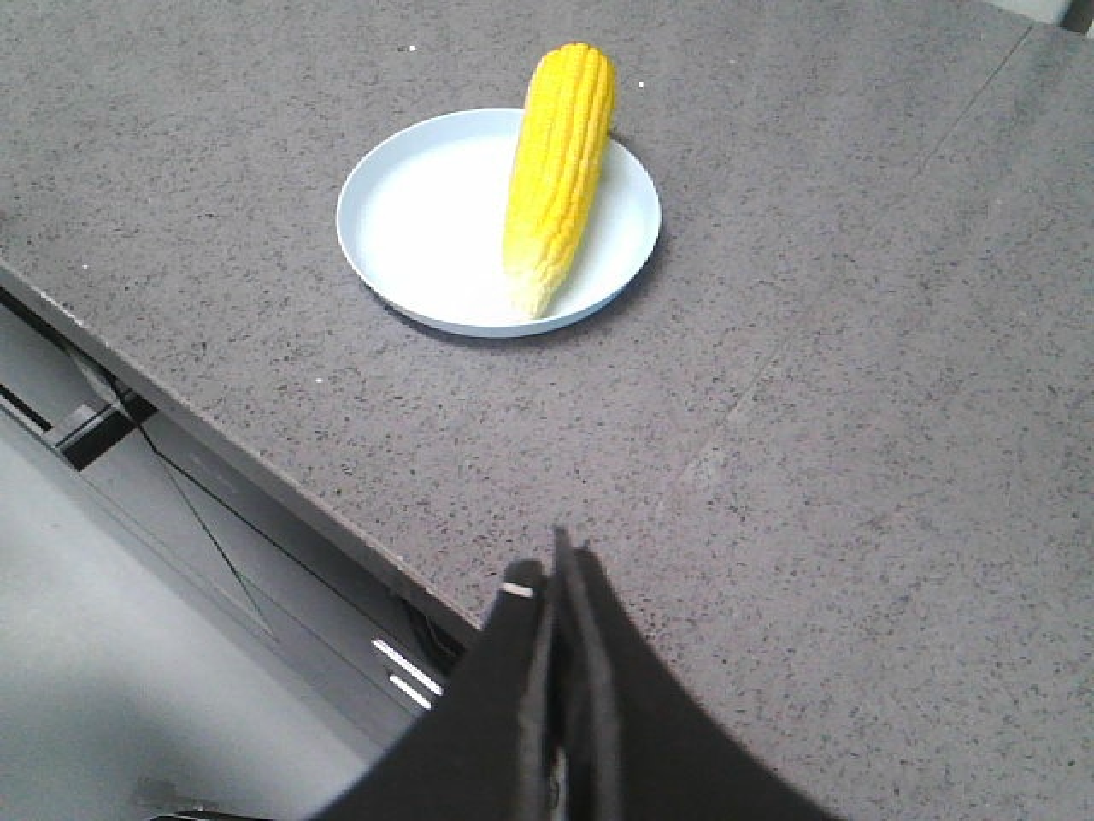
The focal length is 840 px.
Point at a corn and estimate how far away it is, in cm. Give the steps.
Pixel: (571, 89)
Edge pixels: (513, 172), (596, 188)
Span in pixels = √((596 - 513)² + (188 - 172)²) = 85 px
Physical span ≈ 4.6 cm
Depth = focal length · physical span / span in pixels = 840 · 4.6 / 85 = 45.5 cm
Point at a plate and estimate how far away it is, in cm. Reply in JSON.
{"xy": [423, 197], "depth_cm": 50.9}
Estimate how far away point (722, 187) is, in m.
0.526
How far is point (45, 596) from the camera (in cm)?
114.7
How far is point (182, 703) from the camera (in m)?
1.062
